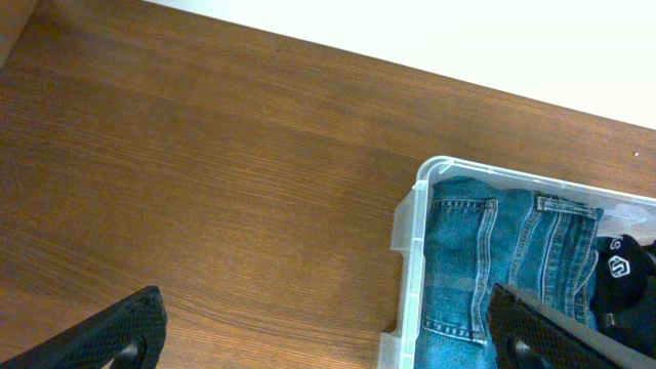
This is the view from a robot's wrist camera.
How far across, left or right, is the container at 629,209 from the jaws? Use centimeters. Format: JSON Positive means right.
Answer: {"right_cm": 32.9}
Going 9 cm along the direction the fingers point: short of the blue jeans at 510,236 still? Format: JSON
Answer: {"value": true}
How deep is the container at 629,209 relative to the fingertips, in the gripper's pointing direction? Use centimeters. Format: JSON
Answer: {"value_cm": 24.2}
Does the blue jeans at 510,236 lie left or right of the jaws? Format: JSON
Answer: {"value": "right"}
